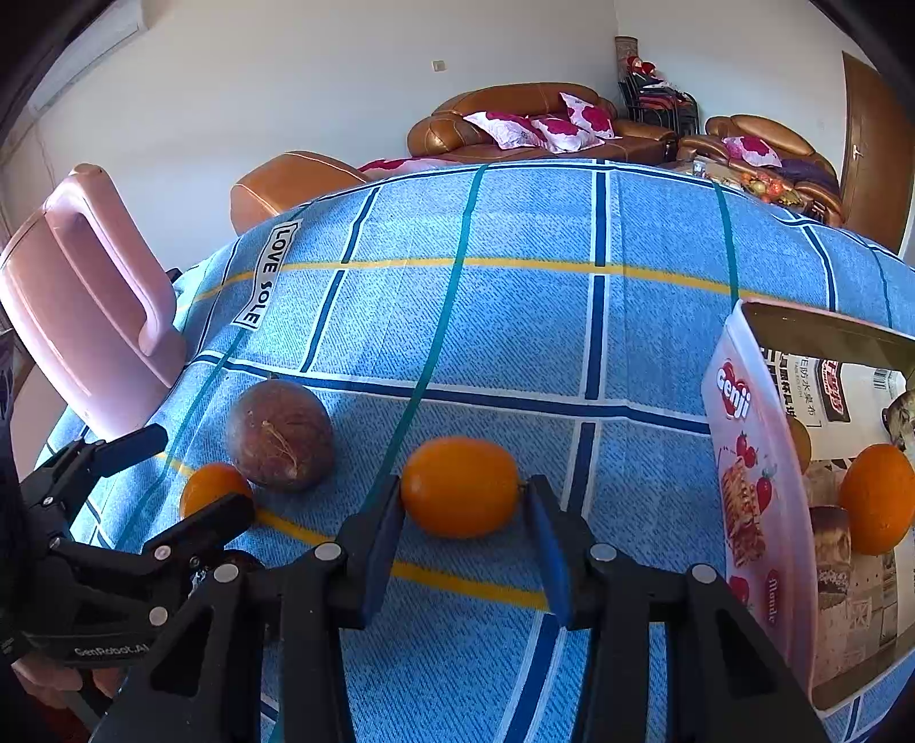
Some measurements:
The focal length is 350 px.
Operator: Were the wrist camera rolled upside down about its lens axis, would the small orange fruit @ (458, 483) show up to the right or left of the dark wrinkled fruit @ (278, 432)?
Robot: left
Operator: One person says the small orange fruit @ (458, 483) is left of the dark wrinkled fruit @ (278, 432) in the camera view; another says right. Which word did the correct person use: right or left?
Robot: right
